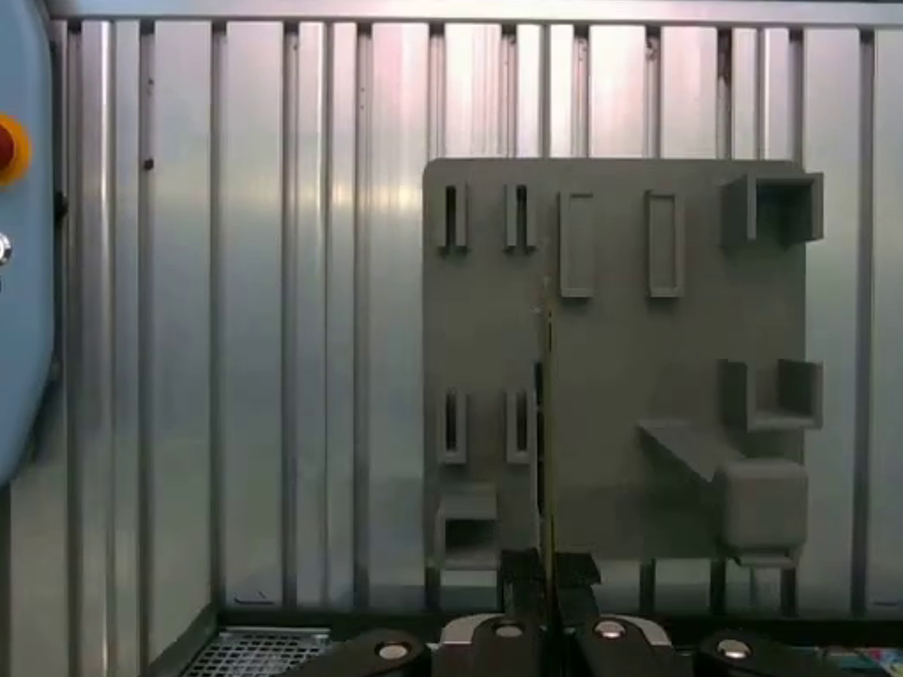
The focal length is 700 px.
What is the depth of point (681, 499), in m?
0.379
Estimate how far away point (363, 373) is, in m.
0.387
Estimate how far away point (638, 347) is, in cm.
37.6
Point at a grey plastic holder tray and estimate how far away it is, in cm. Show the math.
Position in the image: (668, 262)
Endpoints: (623, 159), (623, 557)
Span in the image = 557 - 159 = 398 px
Physical span ≈ 21.5 cm
Distance from the camera = focal length * physical span / span in the image = 700 * 21.5 / 398 = 37.8 cm
